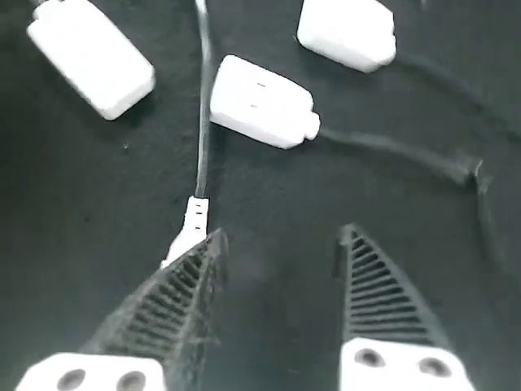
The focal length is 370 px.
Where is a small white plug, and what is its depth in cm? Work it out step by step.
Position in the image: (352, 32)
Edge pixels: (297, 36), (394, 36)
Size in pixels = 394 − 297 = 97 px
Actual size ≈ 5.3 cm
Depth = focal length × actual size / size in pixels = 370 × 5.3 / 97 = 20.2 cm
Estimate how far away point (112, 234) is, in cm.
17.7
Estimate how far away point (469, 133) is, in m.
0.235
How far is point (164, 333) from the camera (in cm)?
8.7
